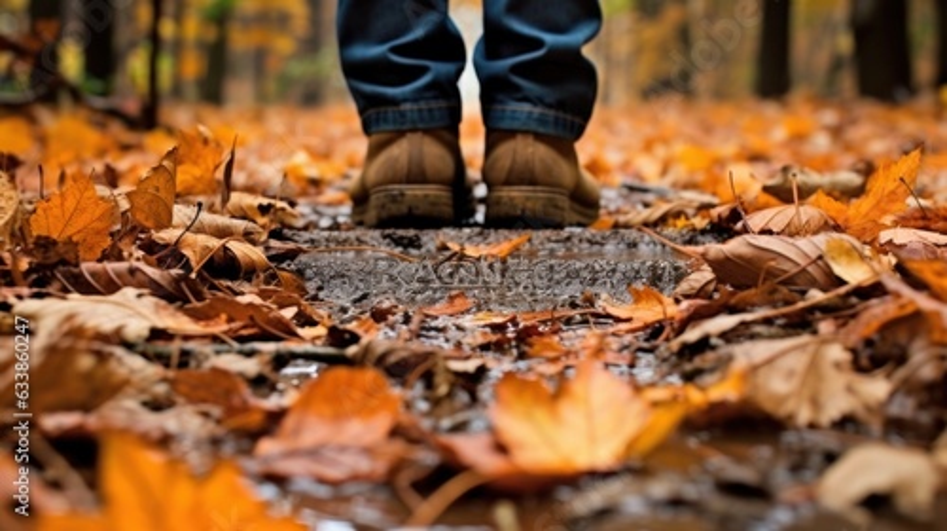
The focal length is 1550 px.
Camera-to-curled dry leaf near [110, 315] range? 893 mm.
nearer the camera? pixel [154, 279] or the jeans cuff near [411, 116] Pixel [154, 279].
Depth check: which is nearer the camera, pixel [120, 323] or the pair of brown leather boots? Pixel [120, 323].
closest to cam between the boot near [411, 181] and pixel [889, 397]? Pixel [889, 397].
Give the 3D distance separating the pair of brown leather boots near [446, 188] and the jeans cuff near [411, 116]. 70 mm.
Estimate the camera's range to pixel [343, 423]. 778 mm.
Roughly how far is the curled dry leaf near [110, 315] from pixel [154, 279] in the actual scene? 79 mm.
